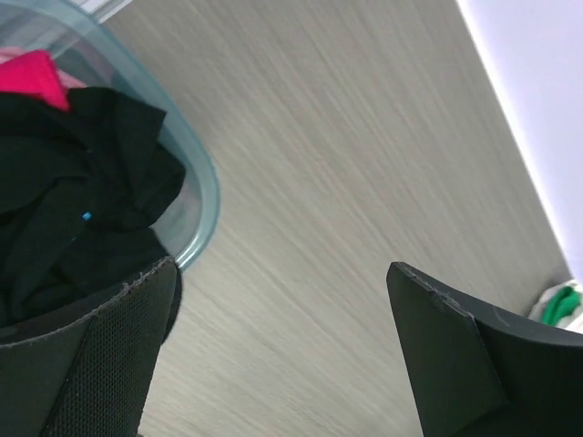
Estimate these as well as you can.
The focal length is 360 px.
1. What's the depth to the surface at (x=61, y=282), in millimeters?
281
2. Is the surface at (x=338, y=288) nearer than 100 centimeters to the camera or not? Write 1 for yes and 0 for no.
1
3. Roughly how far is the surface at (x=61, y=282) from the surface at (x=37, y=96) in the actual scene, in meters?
0.143
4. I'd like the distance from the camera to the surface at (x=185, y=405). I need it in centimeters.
41.6
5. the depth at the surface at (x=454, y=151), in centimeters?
56.7
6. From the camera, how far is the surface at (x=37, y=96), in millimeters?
263
